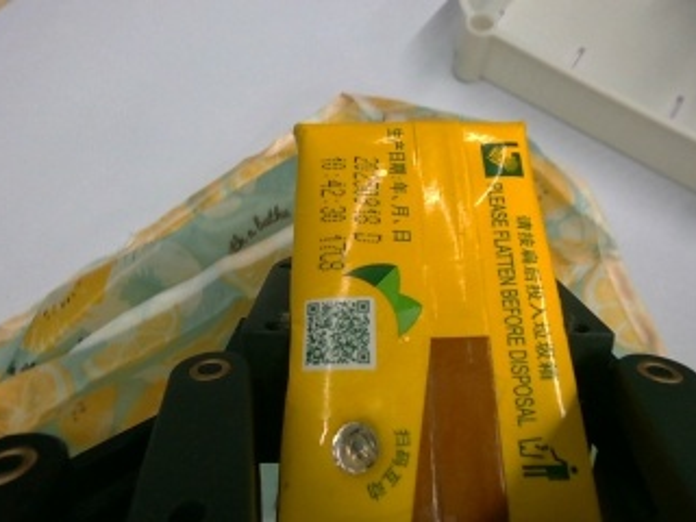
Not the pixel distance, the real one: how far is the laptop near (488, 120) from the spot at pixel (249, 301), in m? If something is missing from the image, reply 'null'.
null
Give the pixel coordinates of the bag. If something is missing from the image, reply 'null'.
(122, 327)
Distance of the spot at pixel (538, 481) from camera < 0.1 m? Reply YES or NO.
YES
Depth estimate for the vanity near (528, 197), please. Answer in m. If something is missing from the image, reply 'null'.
null
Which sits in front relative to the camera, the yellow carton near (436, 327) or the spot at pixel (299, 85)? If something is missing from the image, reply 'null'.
The yellow carton near (436, 327)
